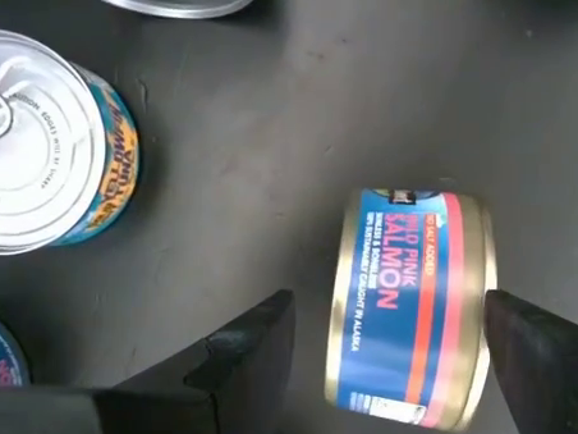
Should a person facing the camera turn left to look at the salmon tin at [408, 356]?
Yes
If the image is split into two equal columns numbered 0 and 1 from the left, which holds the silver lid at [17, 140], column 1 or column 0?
Column 0
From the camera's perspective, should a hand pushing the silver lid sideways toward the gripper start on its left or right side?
Left
